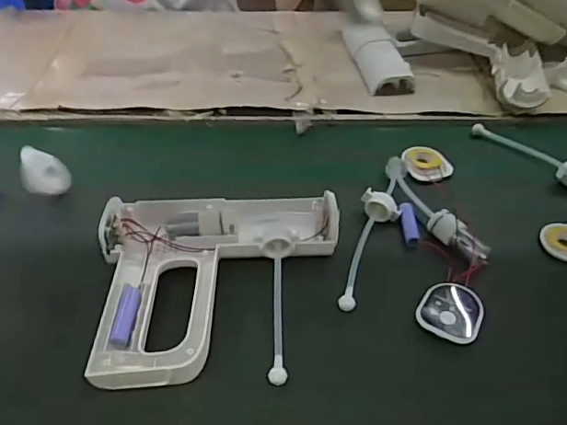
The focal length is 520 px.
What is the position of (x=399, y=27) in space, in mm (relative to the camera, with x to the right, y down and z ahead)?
(181, -291, 814)

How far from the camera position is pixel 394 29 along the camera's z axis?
2.692ft

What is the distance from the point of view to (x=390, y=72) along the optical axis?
0.712 meters

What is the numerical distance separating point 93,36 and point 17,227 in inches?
17.33

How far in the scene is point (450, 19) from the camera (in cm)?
75.7

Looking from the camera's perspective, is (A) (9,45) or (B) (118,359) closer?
(B) (118,359)

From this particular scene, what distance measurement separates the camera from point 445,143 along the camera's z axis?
617 millimetres

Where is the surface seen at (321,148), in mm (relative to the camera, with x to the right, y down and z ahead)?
(45, -75, 608)

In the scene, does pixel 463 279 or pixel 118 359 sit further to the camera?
pixel 463 279

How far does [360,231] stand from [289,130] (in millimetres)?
183

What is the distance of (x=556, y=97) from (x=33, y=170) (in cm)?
64.4

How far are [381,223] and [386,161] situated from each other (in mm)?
90

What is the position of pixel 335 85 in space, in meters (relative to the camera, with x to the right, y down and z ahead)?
(0.072, -0.176, 0.718)

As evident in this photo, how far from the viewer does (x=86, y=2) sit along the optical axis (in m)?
0.929

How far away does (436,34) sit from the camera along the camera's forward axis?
74.8 centimetres

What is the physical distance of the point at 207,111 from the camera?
0.657 meters

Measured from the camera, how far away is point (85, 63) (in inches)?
30.54

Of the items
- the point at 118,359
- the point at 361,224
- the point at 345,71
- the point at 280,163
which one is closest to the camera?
the point at 118,359

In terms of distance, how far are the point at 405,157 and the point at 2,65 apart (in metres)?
0.602

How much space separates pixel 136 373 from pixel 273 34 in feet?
1.997

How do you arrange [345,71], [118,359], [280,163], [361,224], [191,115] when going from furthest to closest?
[345,71] → [191,115] → [280,163] → [361,224] → [118,359]

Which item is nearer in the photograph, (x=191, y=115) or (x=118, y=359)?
(x=118, y=359)

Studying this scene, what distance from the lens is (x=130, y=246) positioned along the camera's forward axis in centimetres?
47.2
